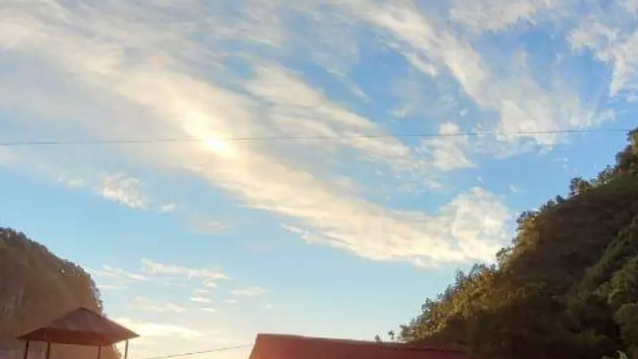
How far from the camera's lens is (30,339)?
2986 cm

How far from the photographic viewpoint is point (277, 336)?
69.5 ft

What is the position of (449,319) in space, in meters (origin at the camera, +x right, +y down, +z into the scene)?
(8.00, 8.66, 38.99)

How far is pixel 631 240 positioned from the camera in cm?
4015

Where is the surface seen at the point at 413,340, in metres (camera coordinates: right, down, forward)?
(7.07, 12.19, 47.67)

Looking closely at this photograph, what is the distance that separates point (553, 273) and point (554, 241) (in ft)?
13.6

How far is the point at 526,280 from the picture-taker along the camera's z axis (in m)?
40.5

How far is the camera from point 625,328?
97.0 feet

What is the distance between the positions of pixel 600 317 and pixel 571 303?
1.53 meters

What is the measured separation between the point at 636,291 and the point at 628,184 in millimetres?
18848

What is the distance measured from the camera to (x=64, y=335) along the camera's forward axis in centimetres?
3061

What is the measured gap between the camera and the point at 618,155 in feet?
203

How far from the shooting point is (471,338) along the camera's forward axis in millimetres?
32446

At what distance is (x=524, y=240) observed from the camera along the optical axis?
50.9m

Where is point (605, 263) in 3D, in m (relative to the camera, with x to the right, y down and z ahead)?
(17.93, 5.22, 40.27)
